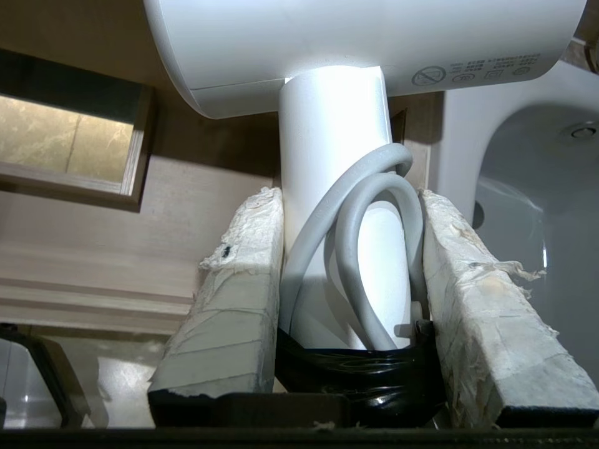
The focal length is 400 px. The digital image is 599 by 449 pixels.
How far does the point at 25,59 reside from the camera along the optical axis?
768mm

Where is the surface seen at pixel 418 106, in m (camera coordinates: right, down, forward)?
(0.182, -0.179, 0.607)

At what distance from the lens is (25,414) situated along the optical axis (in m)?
0.705

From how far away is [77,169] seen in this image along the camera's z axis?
0.777 metres

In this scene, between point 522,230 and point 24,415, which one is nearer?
point 24,415

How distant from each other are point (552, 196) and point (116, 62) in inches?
41.18

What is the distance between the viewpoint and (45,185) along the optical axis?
26.71 inches

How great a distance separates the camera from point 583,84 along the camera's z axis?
0.683 meters

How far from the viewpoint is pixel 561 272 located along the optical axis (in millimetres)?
1032

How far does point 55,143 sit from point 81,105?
0.291 feet

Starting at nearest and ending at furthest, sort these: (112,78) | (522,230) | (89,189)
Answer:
(89,189) < (112,78) < (522,230)

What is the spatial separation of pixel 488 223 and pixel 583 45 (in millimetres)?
458

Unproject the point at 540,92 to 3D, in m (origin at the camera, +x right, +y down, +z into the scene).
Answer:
(0.409, -0.224, 0.660)

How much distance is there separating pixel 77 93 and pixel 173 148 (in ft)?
0.691

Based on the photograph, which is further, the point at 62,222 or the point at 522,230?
the point at 522,230

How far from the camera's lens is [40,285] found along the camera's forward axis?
0.702 meters

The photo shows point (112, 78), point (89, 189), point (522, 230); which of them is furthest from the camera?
point (522, 230)

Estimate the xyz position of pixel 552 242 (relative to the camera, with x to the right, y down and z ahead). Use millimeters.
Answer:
(700, 49, 1074)

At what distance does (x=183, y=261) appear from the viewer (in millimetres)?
790

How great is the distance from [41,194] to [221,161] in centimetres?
32.2

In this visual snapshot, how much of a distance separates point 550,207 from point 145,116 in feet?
3.365

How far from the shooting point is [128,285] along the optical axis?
756mm

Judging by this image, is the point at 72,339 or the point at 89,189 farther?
the point at 72,339
